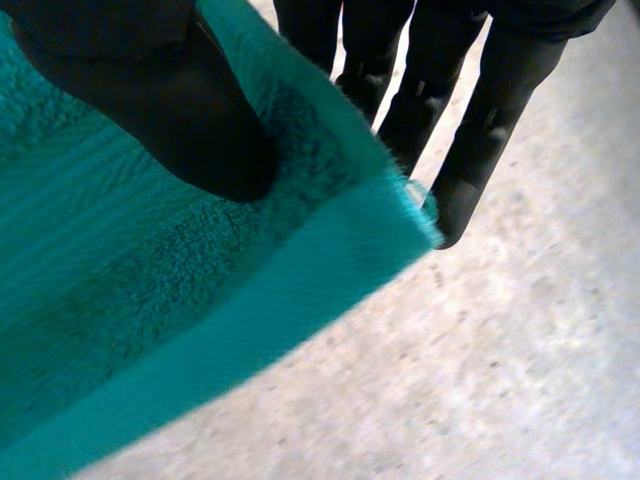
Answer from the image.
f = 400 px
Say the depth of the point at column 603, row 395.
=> 75.2cm
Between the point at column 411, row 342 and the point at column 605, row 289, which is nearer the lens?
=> The point at column 411, row 342
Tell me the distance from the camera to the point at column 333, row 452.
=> 53.9cm
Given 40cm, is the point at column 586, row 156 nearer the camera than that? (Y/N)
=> N
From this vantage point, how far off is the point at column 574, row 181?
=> 83.2cm
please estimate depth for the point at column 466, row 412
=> 62.9cm
